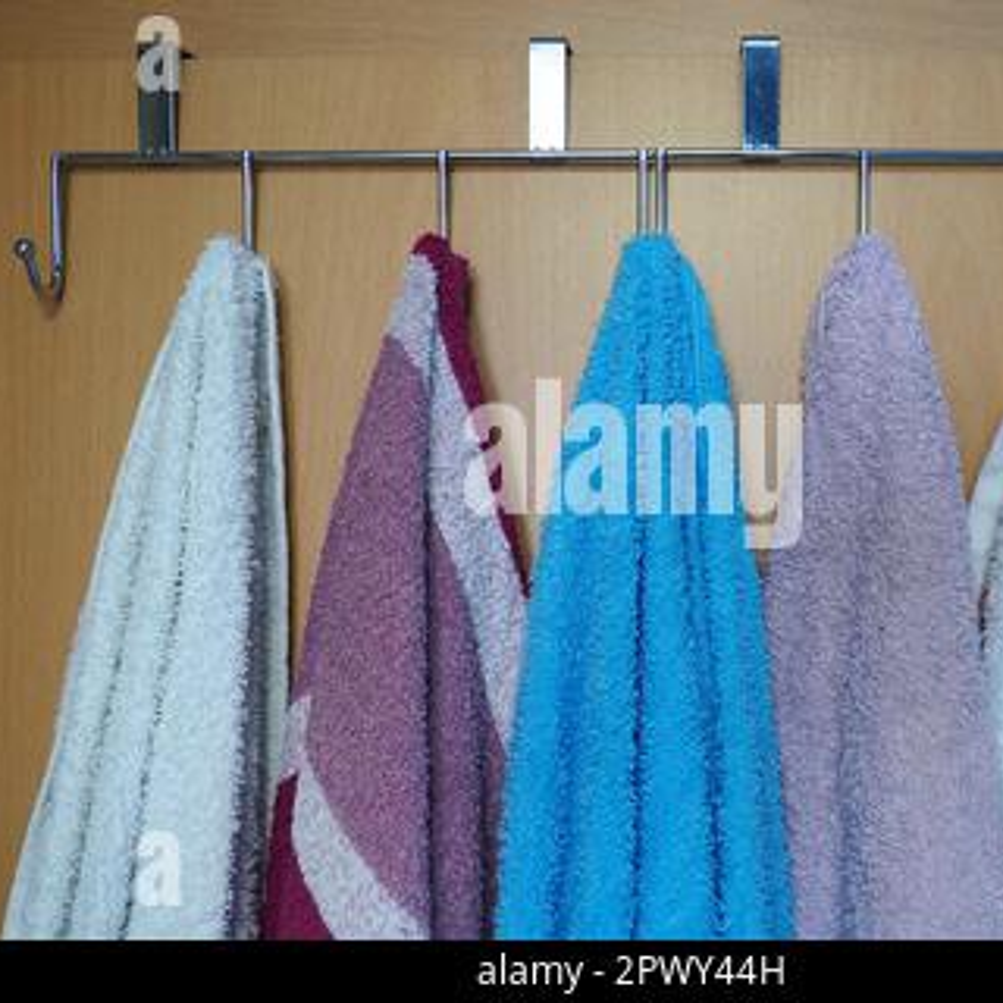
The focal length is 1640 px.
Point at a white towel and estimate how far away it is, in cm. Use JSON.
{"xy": [173, 647], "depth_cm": 67.0}
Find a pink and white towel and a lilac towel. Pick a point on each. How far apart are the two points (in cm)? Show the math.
Pink and white towel: pixel (402, 656), depth ≈ 65.6 cm
Lilac towel: pixel (885, 644), depth ≈ 66.3 cm
Gap across the image ≈ 19.4 cm
Depth gap = 66.3 − 65.6 = 0.7 cm
Total distance = √(gap across the image² + depth gap²) = √(19.4² + 0.7²) = 19.4 cm
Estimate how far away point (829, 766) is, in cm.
66.2
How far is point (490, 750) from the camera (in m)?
0.688
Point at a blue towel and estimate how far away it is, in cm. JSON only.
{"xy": [647, 662], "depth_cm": 65.4}
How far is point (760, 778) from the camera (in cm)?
65.4
